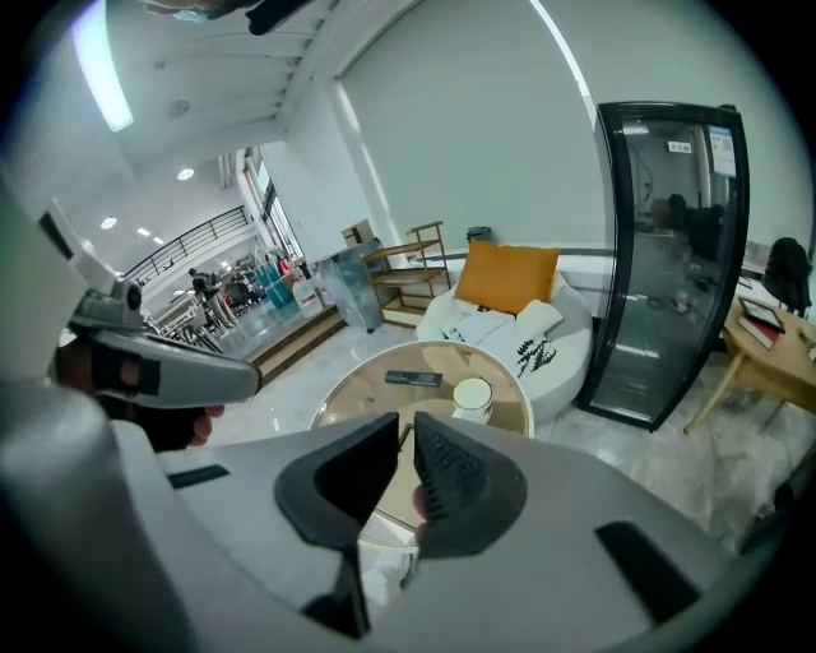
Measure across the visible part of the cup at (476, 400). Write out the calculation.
Real span ~ 7.0 cm
Opposite edges: (452, 399), (491, 401)
Apparent span = sqrt((491 - 452)**2 + (401 - 399)**2) = 39 px
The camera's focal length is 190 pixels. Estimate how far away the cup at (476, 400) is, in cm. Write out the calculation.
Distance = focal length * real span / apparent span = 190 * 7.0 / 39 = 34.1 cm
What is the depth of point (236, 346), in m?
2.104
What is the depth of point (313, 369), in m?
1.550
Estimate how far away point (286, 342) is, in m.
1.896
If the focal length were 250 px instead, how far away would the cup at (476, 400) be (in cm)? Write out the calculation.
Distance = focal length * real span / apparent span = 250 * 7.0 / 39 = 44.9 cm
